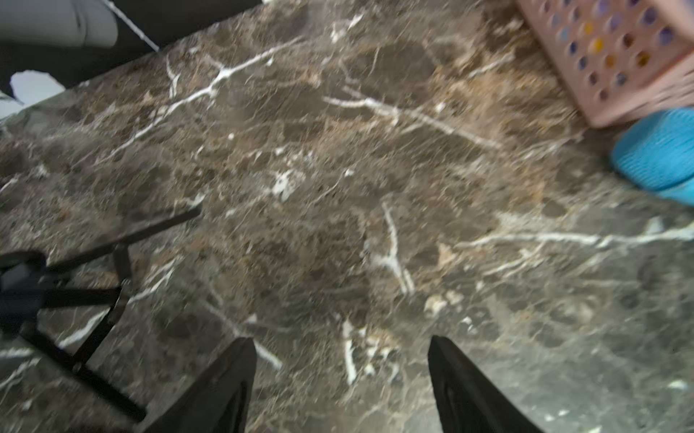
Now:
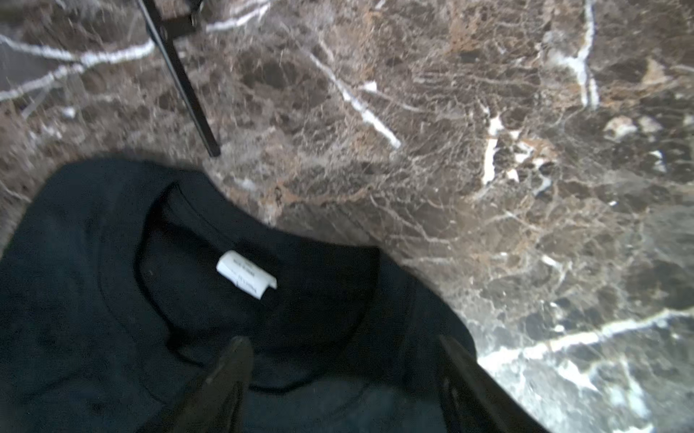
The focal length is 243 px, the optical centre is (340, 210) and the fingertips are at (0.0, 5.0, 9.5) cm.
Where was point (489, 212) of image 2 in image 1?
[360, 411]
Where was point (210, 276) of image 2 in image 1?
out of view
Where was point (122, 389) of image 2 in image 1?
out of view
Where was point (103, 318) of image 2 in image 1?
out of view
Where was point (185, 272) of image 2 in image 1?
out of view
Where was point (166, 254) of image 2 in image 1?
out of view
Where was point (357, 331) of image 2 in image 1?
out of view
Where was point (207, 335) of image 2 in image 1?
out of view
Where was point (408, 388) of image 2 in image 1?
out of view
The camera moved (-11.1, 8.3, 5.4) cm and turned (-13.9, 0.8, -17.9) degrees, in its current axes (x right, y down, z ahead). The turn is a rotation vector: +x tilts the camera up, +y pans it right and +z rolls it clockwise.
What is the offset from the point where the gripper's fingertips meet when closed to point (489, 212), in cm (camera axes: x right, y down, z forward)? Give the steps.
In image 1: (360, 411)
Lens distortion: small
Corrected for the turn = (360, 411) rotated by (13.9, -0.8, 17.9) degrees = (309, 324)
Shift in x = 309 − 489 = -180 px
Pixels from centre = 309 − 340 = -31 px
Depth = (focal length × move right − pixels from centre × move ahead) ÷ shift = (243 × (-11.1) − (-31) × 5.4) ÷ (-180) = (-2697.3 − (-167.4)) ÷ (-180) = -2529.9 ÷ (-180) = 14.1 cm
Right of the camera = (x − centre x) × depth ÷ focal length = (489 − 340) × 14.1 ÷ 243 = 8.6 cm
Down from the camera = (y − centre y) × depth ÷ focal length = (212 − 210) × 14.1 ÷ 243 = 0.1 cm
Offset = (right, down, depth) − fingertips = (8.6, 0.1, 14.1) − (0.0, 5.0, 9.5) = (8.6, -4.9, 4.6) cm
Between the fingers? no
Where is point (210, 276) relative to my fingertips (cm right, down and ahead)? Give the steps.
In image 1: out of view, so can't triangulate
Depth by eye ≈ 14.6 cm
Right of the camera ≈ -7.8 cm
Down from the camera ≈ 3.7 cm
Offset = (right, down, depth) − fingertips = (-7.8, 3.7, 14.6) − (0.0, 5.0, 9.5) = (-7.8, -1.3, 5.1) cm
Between the fingers? no
